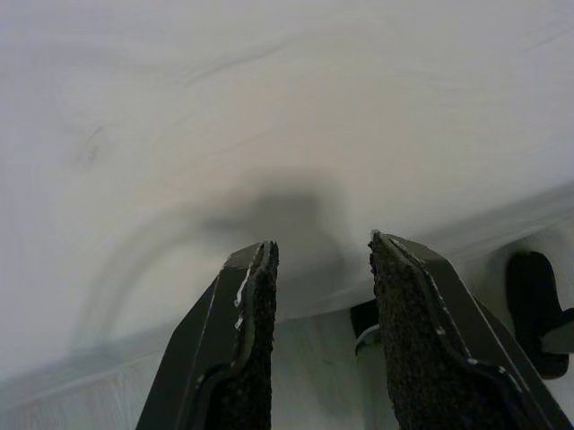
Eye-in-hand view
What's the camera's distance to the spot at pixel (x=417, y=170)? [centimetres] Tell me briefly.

The spot at pixel (x=417, y=170) sits 18.0 cm from the camera.

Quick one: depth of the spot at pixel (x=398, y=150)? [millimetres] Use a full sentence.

From the lens, the spot at pixel (x=398, y=150) is about 181 mm away.

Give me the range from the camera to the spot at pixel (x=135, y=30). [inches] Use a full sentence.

Measured from the camera, the spot at pixel (x=135, y=30) is 7.9 in away.

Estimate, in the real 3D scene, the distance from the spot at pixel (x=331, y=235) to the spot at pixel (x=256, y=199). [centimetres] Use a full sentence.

The direct distance between the spot at pixel (x=331, y=235) and the spot at pixel (x=256, y=199) works out to 4.2 cm.

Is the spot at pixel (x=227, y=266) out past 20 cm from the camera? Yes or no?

no

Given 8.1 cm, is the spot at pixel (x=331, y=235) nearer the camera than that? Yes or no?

no

